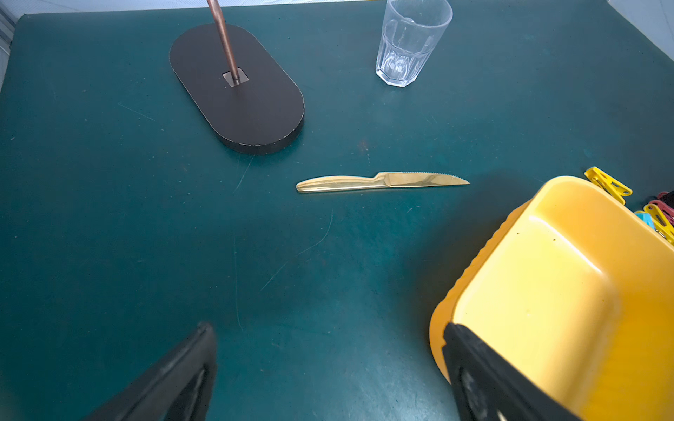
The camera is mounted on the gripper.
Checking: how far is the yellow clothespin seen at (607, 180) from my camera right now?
0.313 metres
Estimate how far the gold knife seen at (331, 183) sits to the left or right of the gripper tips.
0.003 metres left
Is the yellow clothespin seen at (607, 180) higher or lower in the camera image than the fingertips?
higher
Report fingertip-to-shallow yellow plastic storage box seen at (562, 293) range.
0.302 metres
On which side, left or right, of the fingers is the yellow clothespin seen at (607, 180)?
right
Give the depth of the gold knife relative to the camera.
0.279 metres
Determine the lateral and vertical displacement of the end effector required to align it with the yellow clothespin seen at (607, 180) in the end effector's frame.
0.364 metres right / 0.025 metres down
